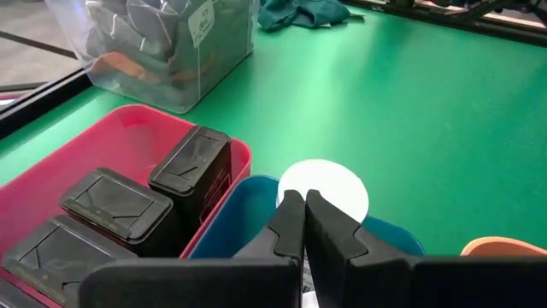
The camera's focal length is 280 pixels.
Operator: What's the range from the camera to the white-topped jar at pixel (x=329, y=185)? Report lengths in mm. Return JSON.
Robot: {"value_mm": 132}
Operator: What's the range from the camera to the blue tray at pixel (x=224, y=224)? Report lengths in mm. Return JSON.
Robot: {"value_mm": 182}
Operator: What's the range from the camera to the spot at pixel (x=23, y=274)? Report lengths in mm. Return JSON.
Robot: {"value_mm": 124}
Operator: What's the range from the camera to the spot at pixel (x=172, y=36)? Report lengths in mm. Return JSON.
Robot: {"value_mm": 265}
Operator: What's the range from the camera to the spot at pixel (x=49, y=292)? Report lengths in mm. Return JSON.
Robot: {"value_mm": 120}
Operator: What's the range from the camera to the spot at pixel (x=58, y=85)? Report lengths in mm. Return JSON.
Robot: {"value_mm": 333}
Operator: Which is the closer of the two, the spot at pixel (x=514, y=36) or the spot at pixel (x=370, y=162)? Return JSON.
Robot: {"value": "spot at pixel (x=370, y=162)"}
